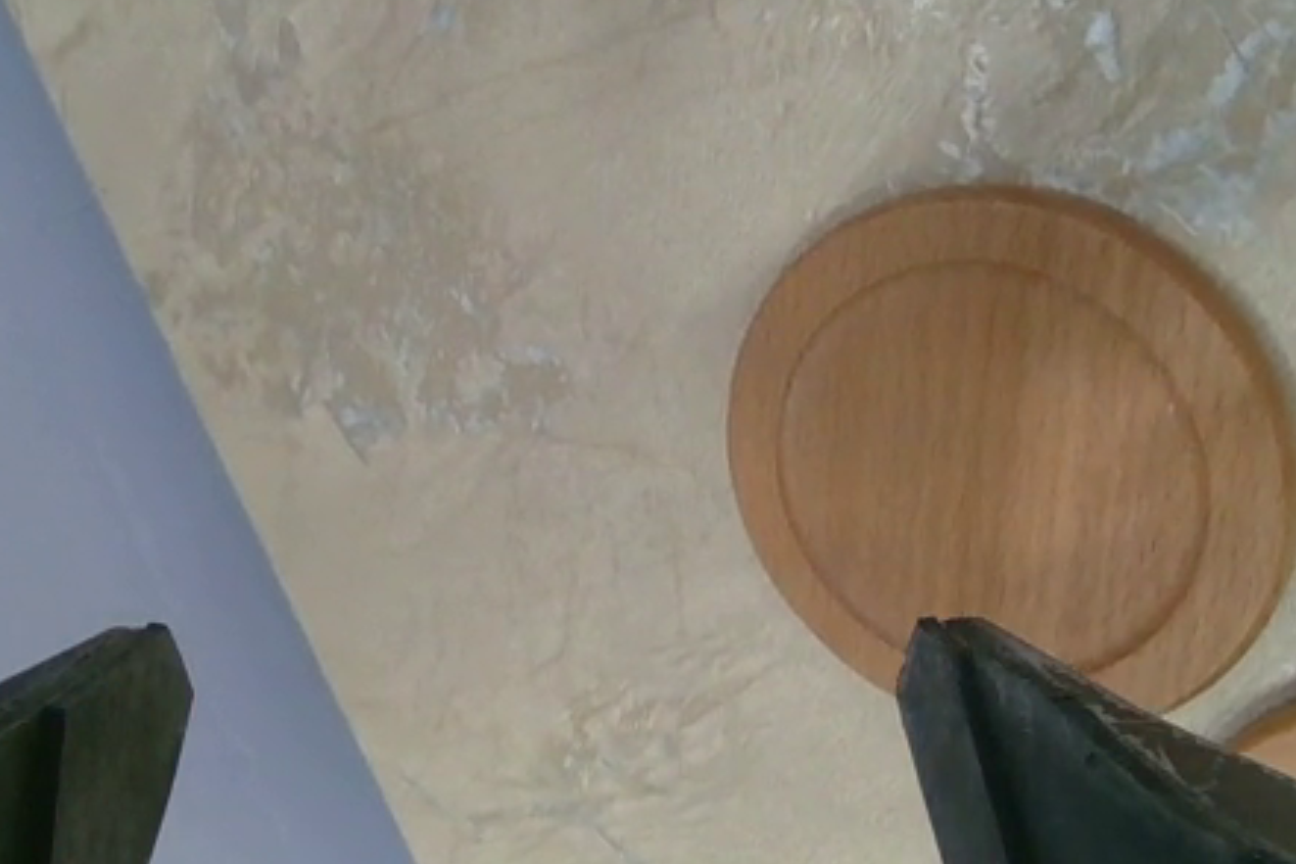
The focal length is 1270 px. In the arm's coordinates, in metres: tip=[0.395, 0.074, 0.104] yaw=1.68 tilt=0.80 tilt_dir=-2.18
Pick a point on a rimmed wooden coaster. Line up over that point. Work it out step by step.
Rimmed wooden coaster: at (1006, 409)
Going straight down, the gripper lands at: (865, 459)
Offset right in the image ~ 0.023 m
Offset up in the image ~ 0.013 m
Image right, in the arm's axes = (cos(yaw), sin(yaw)) = (cos(1.68), sin(1.68)) = (-0.109, 0.994)
Image up, in the arm's axes = (-sin(yaw), cos(yaw)) = (-0.994, -0.109)
Move = offset right * image right + offset up * image up = 0.023 * (-0.109, 0.994) + 0.013 * (-0.994, -0.109) = (-0.015, 0.021) m
Target = tip + move = (0.395, 0.074) + (-0.015, 0.021) = (0.380, 0.095) m
Length of the move = sqrt((-0.015)**2 + 0.021**2) = 0.026 m
Already lined up (within 0.02 m)? 0.026 >= 0.02, so no
